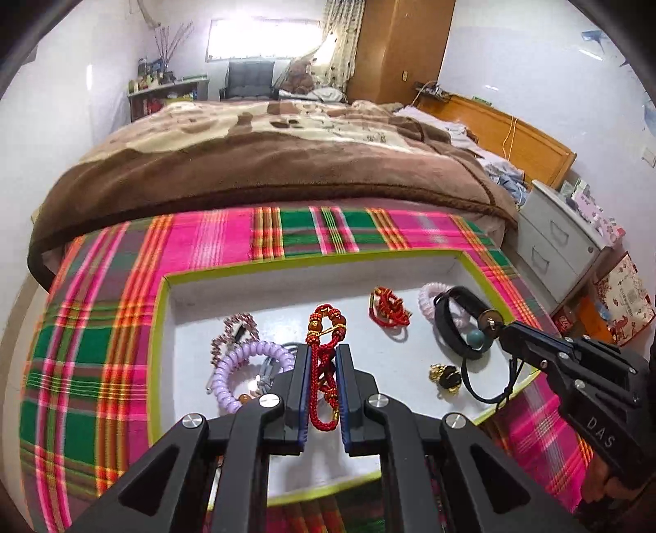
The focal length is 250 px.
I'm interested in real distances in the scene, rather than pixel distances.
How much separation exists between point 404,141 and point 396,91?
1.21m

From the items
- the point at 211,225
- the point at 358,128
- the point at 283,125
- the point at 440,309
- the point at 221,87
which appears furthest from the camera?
the point at 221,87

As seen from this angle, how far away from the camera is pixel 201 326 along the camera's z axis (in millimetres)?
171

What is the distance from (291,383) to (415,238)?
0.26 meters

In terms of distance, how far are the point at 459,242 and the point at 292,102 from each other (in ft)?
4.05

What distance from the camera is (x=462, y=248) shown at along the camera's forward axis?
30.3cm

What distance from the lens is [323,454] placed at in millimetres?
126

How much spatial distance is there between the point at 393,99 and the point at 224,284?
88.63 inches

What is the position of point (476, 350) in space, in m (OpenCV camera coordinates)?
(0.124, 0.052, 0.176)

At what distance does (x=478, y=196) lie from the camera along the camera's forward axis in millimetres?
696

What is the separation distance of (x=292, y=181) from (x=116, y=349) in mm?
501

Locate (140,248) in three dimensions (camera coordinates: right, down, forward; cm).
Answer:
(-19.7, -4.1, 21.4)

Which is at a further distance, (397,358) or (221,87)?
(221,87)

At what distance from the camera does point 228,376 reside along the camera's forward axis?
5.35 inches

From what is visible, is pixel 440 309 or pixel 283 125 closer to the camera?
pixel 440 309

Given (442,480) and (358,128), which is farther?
(358,128)

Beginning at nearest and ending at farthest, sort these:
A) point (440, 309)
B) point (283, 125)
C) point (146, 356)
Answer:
point (146, 356)
point (440, 309)
point (283, 125)

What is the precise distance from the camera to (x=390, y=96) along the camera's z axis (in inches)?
63.90

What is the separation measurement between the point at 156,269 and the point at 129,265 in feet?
0.12

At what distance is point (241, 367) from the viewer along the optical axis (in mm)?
155

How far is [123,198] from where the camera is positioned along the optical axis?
1.324 ft

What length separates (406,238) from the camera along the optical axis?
0.953ft

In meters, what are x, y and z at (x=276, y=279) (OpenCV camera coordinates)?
(-0.038, -0.006, 0.191)
